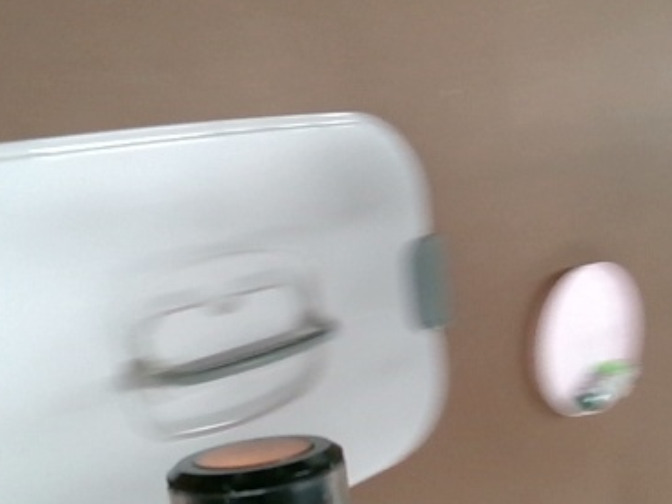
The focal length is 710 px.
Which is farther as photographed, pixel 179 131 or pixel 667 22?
pixel 667 22

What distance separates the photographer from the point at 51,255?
1.106 ft

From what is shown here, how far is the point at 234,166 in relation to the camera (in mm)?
399

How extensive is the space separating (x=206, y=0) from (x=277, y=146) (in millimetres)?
196

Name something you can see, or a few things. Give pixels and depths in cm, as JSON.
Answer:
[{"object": "orange switch", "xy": [259, 493], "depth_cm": 12.1}]

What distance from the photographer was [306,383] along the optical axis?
16.84 inches

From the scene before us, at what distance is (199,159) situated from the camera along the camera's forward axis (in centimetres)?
38.6

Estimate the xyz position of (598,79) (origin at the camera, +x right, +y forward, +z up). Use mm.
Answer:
(311, 856, 204)

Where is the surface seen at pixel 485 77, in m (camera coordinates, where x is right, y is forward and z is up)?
(0.152, 0.737, 0.177)

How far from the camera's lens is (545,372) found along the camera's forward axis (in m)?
0.804

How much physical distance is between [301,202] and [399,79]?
28.7cm

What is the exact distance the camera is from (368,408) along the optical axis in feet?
1.498

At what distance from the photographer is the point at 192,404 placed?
0.381 m

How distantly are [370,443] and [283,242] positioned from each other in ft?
0.487

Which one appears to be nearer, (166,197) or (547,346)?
(166,197)

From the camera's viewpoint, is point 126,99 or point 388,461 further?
point 126,99

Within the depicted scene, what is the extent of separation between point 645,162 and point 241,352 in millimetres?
716

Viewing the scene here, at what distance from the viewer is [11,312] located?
0.325 m
